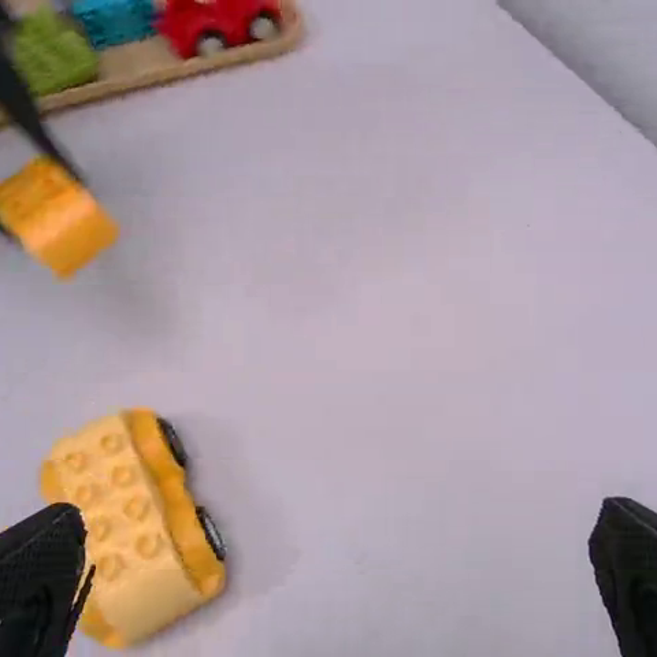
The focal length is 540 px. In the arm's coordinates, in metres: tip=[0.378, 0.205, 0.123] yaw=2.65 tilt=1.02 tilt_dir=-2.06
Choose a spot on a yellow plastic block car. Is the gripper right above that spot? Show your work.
Yellow plastic block car: pixel (155, 546)
Going straight down, the gripper lands at: (350, 615)
Error right in the picture ≈ -0.076 m
Error up in the picture ≈ 0.021 m
Picture right, in the arm's axes = (cos(yaw), sin(yaw)) = (cos(2.65), sin(2.65)) = (-0.882, 0.472)
Picture up, in the arm's axes = (-sin(yaw), cos(yaw)) = (-0.472, -0.882)
Move = error right * picture right + error up * picture up = -0.076 * (-0.882, 0.472) + 0.021 * (-0.472, -0.882) = (0.057, -0.054) m
Goal = tip + move = (0.378, 0.205) + (0.057, -0.054) = (0.435, 0.151) m
Length of the move = sqrt(0.057^2 + (-0.054)^2) = 0.079 m
Lined up (within 0.02 m)? 0.079 >= 0.02, so no
